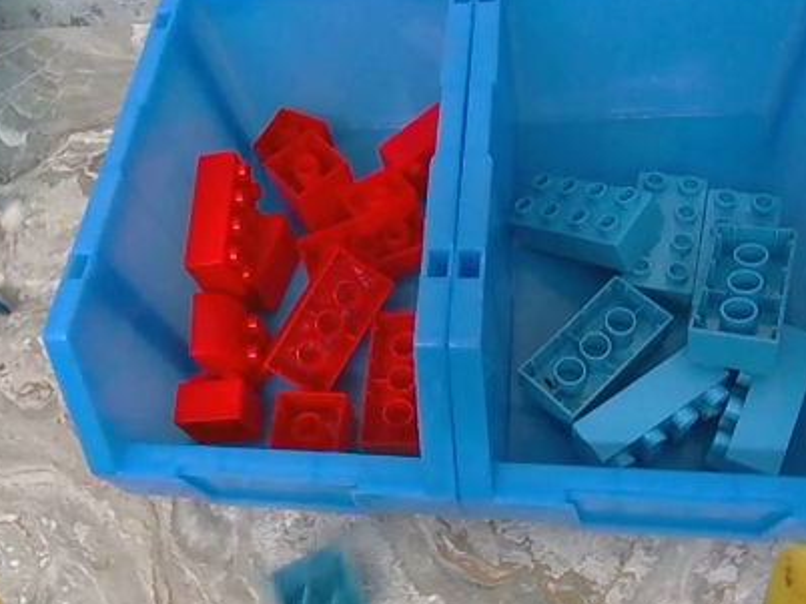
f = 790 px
1. To retreat from the longer blue brick near (680, 394), should a gripper at the image's centre head left or right in the picture?
left
2. Facing the camera, which way do I nudge the light blue brick near (756, 426) so it gets nearer the small blue brick near (604, 340), my right or left?
right
3. From the wrist camera's view, on which side of the gripper, left or right, could another object sit while sharing the small blue brick near (604, 340)'s side?
right
